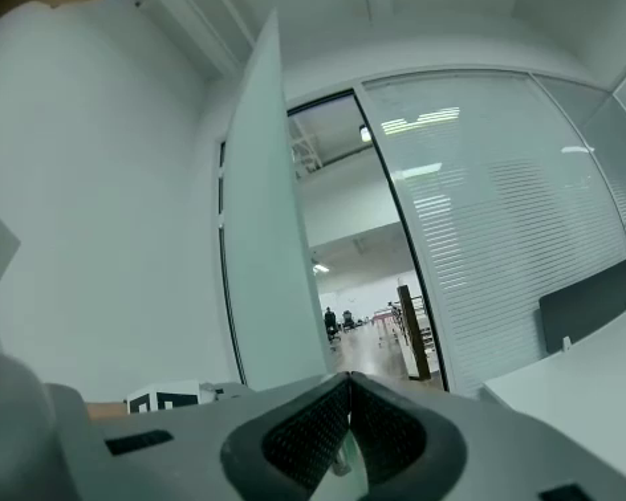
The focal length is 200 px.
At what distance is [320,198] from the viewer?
124.46 inches

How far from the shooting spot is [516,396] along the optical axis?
319 millimetres

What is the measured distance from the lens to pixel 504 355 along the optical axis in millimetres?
486

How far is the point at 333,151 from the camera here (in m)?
2.983

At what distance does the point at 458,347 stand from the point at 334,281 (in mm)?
2906

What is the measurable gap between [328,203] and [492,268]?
2.668m

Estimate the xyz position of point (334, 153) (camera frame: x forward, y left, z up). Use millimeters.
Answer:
(3014, -304, 1532)

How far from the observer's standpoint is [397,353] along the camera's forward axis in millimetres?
3087

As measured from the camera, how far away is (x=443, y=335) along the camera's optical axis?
0.580m

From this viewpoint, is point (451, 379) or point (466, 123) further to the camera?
point (466, 123)

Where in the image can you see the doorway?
[353,290]

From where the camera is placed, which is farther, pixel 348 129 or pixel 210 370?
pixel 348 129

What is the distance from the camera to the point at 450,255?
0.653 meters

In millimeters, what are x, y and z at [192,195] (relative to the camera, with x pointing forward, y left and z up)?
(1210, 762, 354)

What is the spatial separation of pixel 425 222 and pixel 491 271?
33.3cm

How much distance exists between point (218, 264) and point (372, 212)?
2322 millimetres

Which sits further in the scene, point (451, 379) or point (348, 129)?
point (348, 129)

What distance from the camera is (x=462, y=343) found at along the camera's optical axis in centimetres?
56.0
